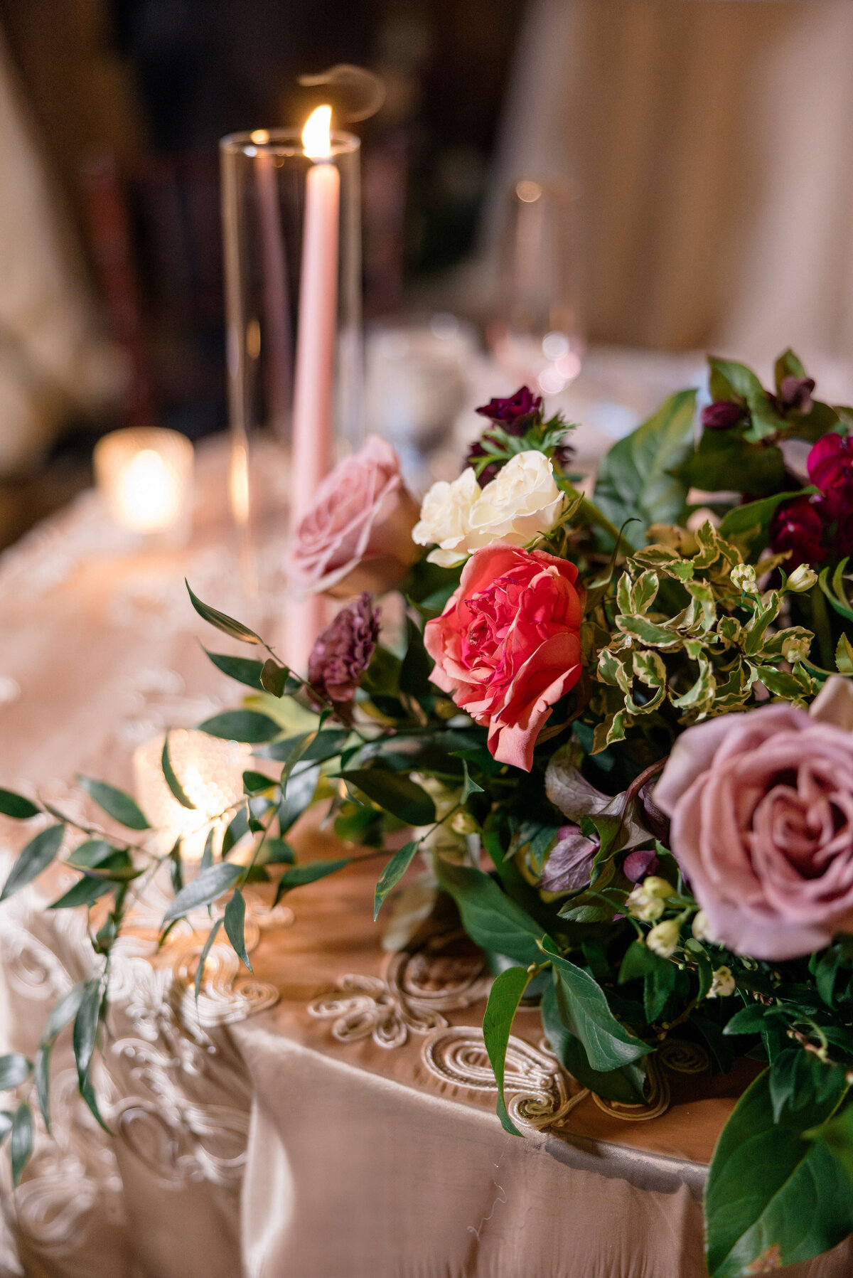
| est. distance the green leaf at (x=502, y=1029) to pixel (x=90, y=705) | 0.359 m. |
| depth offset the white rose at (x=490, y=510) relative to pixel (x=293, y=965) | -0.093 m. |
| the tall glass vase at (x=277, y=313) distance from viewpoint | 0.650 m. |
